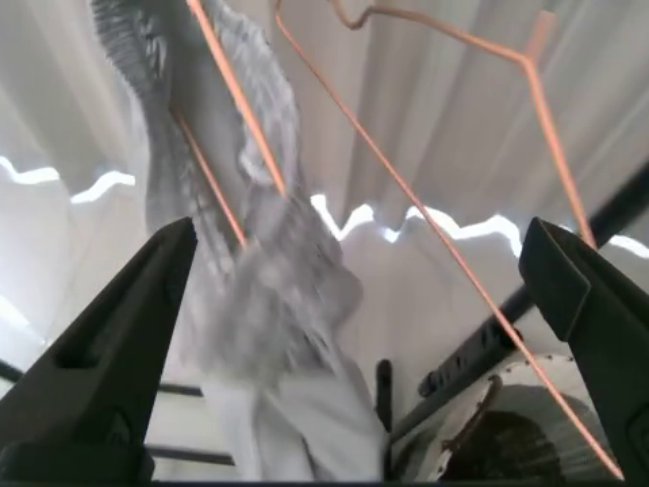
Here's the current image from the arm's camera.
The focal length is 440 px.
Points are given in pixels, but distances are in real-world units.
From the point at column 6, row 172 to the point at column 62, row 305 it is 53.9 cm.
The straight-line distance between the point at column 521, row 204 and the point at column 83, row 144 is 130.5 cm.
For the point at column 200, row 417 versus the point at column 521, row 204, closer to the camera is the point at column 200, row 417.
